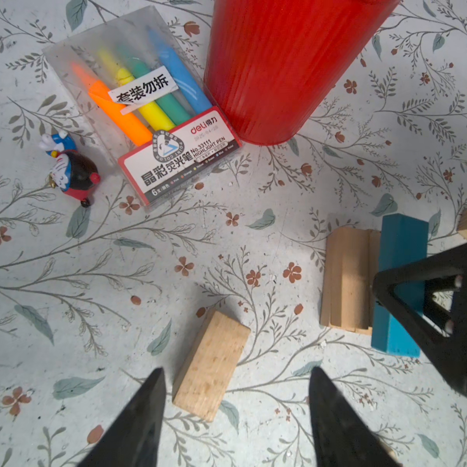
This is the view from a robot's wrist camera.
### Which horizontal direction in the camera image points from the red pencil cup at [284, 49] toward the blue block at [403, 245]: right or left?
right

### If you listed the objects in the order a Hebrew reader scans a line, which comes first, the blue block at [403, 245] or the red pencil cup at [284, 49]?
the blue block

